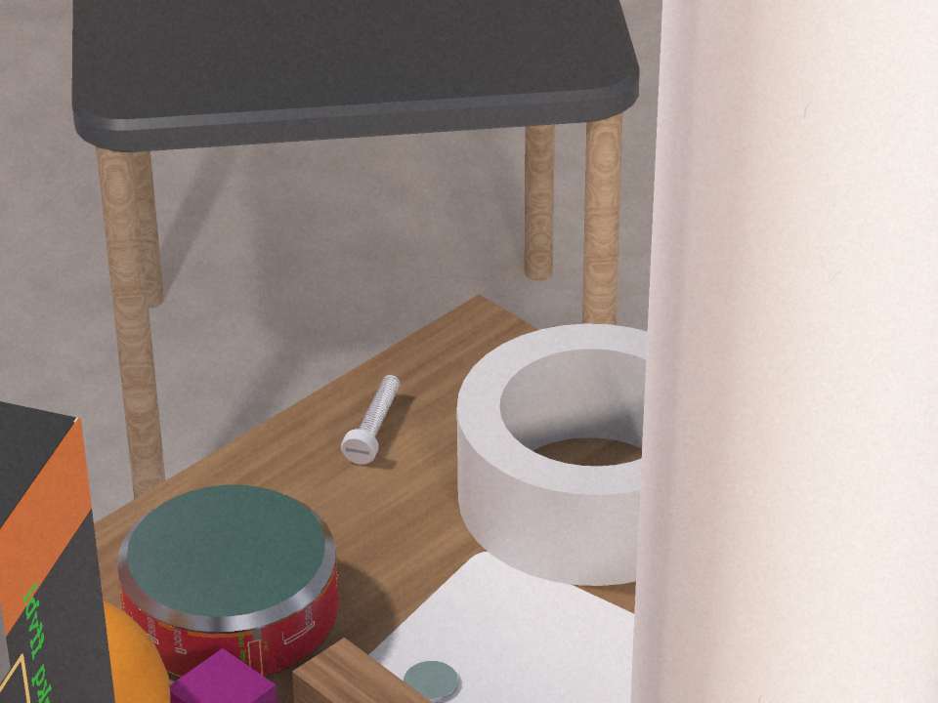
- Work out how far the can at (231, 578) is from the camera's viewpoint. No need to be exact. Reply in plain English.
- From the viewpoint of this photo, the can at (231, 578) is 42 in away.
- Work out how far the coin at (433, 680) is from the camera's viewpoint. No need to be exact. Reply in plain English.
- From the viewpoint of this photo, the coin at (433, 680) is 42 in away.
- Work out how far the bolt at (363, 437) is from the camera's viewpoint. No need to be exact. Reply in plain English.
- From the viewpoint of this photo, the bolt at (363, 437) is 46 in away.
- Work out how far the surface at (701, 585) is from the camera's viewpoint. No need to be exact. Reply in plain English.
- From the viewpoint of this photo, the surface at (701, 585) is 23 in away.
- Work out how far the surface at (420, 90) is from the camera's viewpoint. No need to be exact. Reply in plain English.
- From the viewpoint of this photo, the surface at (420, 90) is 84 in away.
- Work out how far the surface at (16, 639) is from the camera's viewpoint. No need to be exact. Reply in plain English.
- From the viewpoint of this photo, the surface at (16, 639) is 29 in away.
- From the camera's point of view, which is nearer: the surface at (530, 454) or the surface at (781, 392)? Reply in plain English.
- Of the surface at (530, 454) and the surface at (781, 392), the lower depth value goes to the surface at (781, 392).
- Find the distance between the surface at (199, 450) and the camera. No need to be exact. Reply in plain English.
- Along the camera's viewing axis, the surface at (199, 450) is 99 in out.
